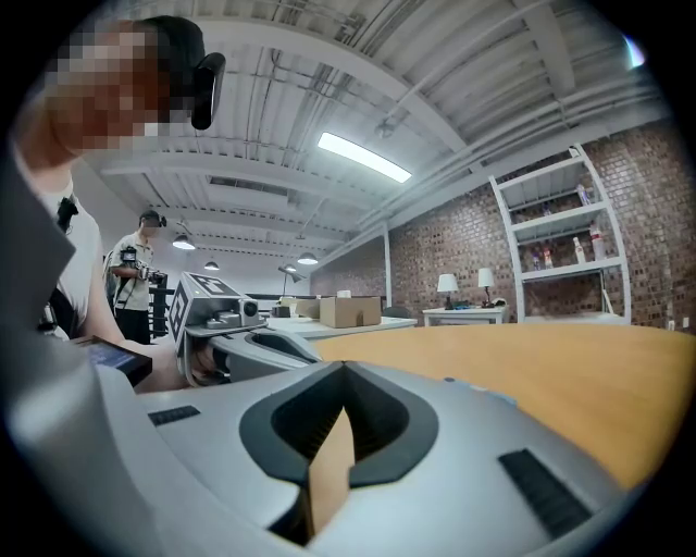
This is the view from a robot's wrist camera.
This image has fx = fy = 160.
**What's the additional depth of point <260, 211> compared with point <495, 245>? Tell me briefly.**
With point <495, 245> set to zero depth, point <260, 211> sits at 1.65 m.

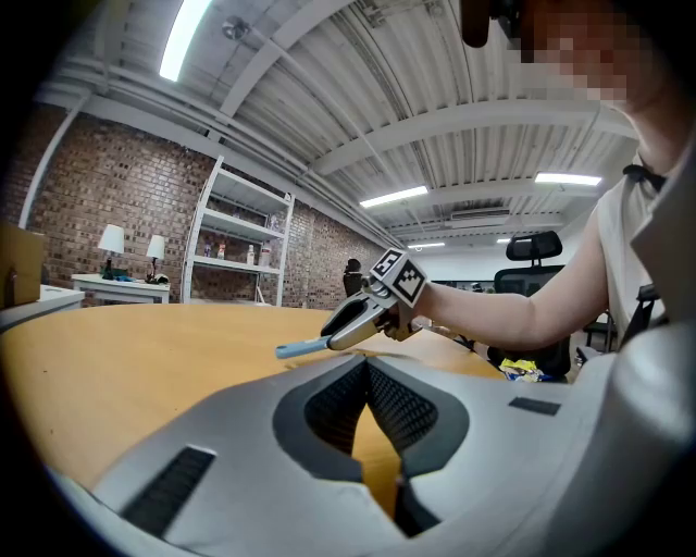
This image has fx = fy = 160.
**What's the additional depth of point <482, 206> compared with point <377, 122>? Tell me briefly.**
With point <377, 122> set to zero depth, point <482, 206> sits at 1.62 m.

